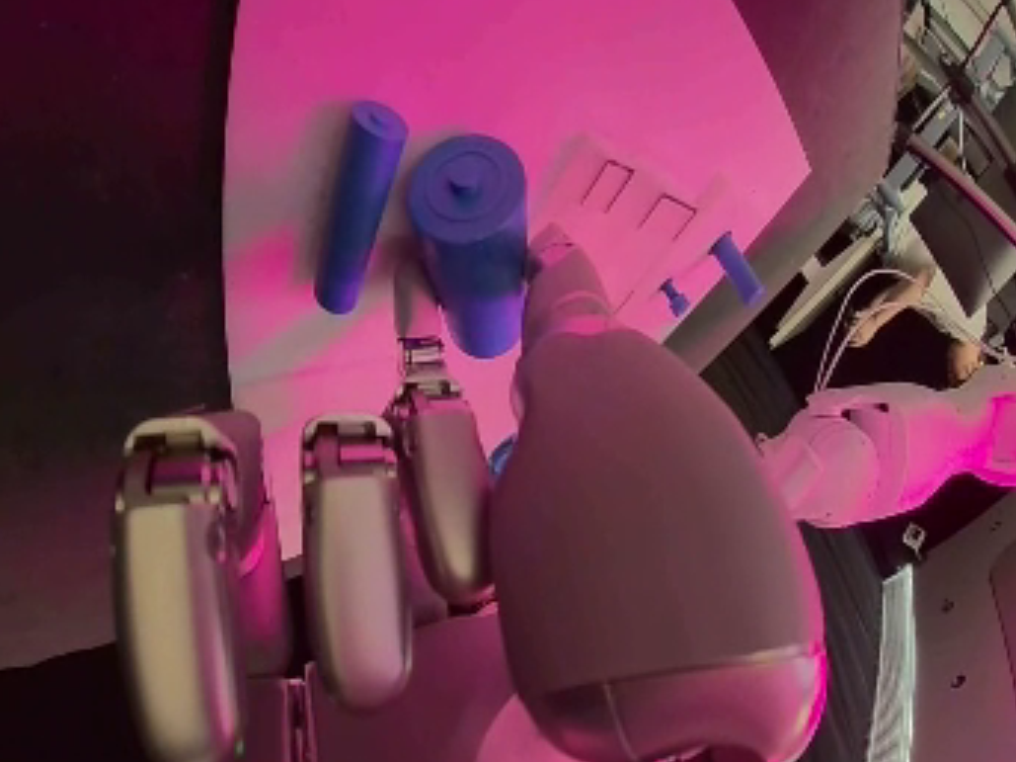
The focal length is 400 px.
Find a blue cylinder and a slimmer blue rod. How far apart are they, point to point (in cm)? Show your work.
Blue cylinder: at (472, 238), depth ≈ 10.5 cm
Slimmer blue rod: at (356, 203), depth ≈ 9.1 cm
Gap across the image ≈ 2.8 cm
Depth gap = 10.5 - 9.1 = 1.4 cm
Distance = √(gap across the image² + depth gap²) = √(2.8² + 1.4²) = 3.1 cm
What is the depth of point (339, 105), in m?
0.084
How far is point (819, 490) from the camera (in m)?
0.309
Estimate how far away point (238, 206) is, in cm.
8.6
